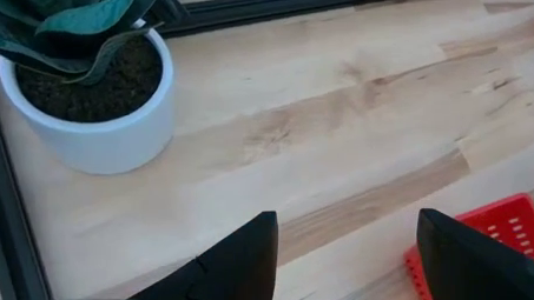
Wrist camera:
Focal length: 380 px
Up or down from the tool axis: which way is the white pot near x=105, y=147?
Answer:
Down.
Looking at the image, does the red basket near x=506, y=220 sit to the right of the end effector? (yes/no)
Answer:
Yes.
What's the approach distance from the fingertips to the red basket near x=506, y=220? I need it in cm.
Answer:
20.4 centimeters.
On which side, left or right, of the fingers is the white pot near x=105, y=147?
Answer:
Left.
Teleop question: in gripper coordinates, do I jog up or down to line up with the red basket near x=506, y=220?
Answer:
Down.
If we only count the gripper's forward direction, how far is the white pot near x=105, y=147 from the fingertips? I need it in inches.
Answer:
5.4 inches.
